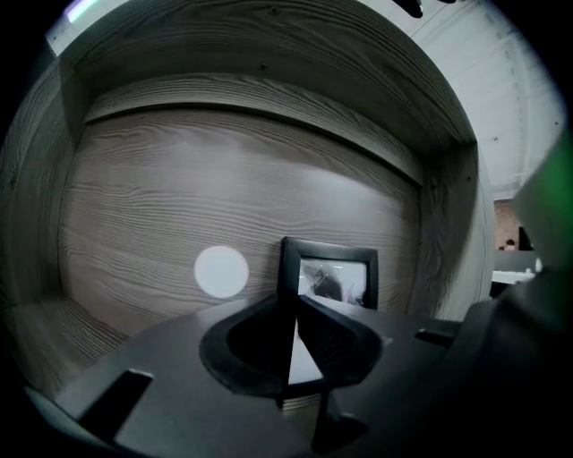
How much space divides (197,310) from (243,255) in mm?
72

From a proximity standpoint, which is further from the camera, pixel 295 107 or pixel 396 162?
pixel 396 162

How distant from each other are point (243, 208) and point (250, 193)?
15mm

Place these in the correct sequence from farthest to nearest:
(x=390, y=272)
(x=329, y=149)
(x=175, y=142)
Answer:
1. (x=390, y=272)
2. (x=329, y=149)
3. (x=175, y=142)

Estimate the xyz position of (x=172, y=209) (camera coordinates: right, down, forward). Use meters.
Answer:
(-0.104, -0.018, 0.102)

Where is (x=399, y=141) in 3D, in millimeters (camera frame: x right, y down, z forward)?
(182, -141, 156)

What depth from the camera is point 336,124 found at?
13.1 centimetres

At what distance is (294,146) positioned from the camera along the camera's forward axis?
0.434 ft

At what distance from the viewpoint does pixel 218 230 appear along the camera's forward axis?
0.113 meters

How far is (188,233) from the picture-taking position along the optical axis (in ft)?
0.348

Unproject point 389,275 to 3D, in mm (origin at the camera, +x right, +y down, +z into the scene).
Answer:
(148, 68, 162)

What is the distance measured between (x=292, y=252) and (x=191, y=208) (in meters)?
0.099

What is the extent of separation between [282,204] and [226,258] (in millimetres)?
72

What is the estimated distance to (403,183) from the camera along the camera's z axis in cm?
17.7

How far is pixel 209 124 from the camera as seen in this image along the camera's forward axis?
0.111 metres

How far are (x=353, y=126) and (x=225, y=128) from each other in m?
0.151

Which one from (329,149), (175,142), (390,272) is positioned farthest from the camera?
(390,272)

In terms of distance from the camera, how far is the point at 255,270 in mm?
119

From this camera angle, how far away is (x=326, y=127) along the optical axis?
129 millimetres

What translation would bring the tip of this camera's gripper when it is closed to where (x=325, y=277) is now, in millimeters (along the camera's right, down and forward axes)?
(28, -8, 8)

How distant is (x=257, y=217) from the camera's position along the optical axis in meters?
0.122

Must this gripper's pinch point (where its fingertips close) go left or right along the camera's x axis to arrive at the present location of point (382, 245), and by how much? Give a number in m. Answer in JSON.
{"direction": "right", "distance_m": 0.122}

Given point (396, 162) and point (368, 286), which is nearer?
point (368, 286)

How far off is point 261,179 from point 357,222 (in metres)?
0.117

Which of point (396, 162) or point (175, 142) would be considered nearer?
point (175, 142)

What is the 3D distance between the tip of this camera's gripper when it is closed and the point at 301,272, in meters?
0.017
